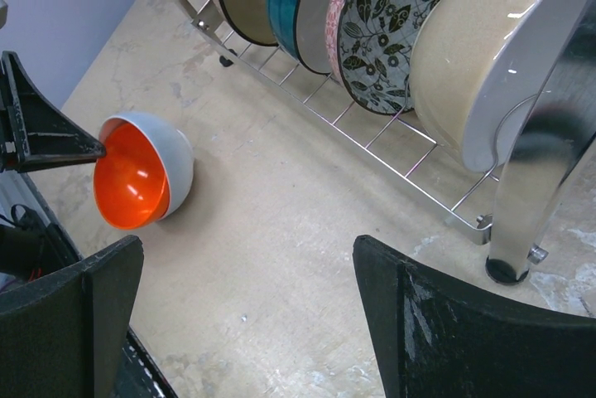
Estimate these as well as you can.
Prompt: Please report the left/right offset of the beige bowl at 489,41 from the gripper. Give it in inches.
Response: right by 4.0 in

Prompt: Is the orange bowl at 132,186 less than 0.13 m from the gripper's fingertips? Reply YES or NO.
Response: NO

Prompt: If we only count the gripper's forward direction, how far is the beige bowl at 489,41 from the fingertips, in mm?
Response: about 65 mm

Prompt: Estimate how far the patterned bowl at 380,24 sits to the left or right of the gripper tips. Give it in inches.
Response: right by 3.1 in

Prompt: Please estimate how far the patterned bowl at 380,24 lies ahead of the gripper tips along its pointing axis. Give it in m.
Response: about 0.137 m

